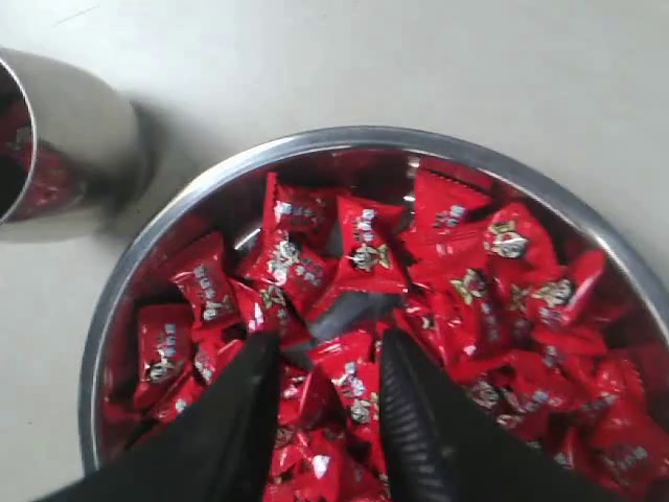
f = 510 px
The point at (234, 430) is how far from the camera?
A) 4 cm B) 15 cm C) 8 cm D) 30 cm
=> C
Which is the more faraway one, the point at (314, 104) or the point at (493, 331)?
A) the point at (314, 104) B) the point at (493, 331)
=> A
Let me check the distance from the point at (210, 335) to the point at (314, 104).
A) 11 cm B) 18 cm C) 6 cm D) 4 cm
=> A
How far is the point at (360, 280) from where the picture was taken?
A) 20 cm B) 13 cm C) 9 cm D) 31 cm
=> A
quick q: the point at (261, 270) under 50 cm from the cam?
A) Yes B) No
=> A
